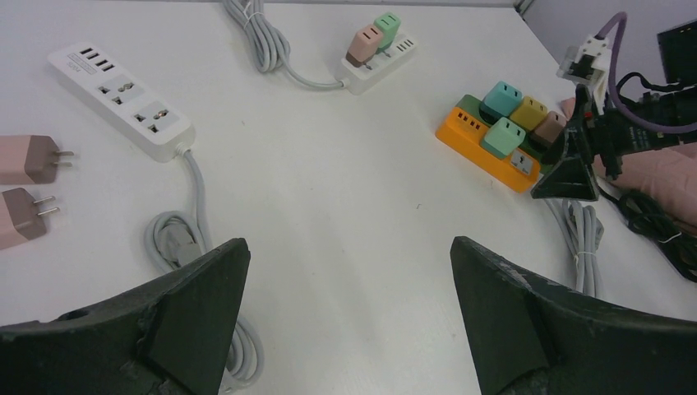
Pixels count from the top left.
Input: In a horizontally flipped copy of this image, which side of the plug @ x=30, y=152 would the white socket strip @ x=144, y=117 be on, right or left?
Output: Left
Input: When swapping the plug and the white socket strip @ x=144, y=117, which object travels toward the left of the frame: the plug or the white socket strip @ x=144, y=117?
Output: The white socket strip
